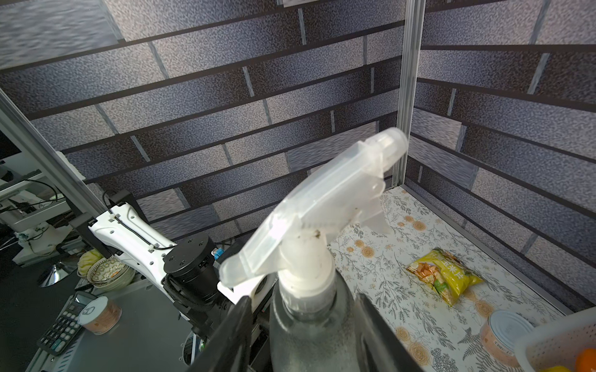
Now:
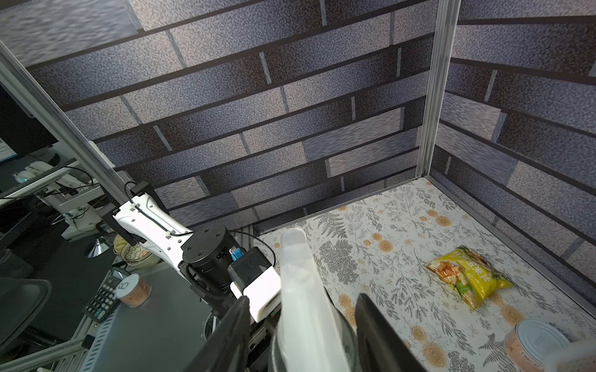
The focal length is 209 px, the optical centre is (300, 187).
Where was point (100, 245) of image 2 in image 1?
[57, 271]
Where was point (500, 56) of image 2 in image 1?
[458, 76]
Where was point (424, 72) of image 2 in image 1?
[395, 89]
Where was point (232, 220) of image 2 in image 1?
[213, 234]
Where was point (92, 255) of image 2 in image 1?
[47, 284]
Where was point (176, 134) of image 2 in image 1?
[155, 144]
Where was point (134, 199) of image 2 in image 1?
[114, 209]
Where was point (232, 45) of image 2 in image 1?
[215, 58]
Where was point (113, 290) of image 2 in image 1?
[75, 317]
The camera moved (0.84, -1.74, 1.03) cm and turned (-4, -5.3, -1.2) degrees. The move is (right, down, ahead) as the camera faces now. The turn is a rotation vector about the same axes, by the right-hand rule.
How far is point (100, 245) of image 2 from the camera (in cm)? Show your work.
Same point in image 1: (57, 271)
Lens distortion: small
Corrected for the turn = (57, 271) rotated by (4, 5.3, 1.2) degrees = (101, 243)
Disparity in y = 243 - 245 = -2 px, too small to triangulate
Estimated depth: about 105.7 cm
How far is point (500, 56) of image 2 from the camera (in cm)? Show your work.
Same point in image 1: (458, 76)
Lens distortion: small, but non-square pixels can throw off triangulation
Estimated depth: about 48.8 cm
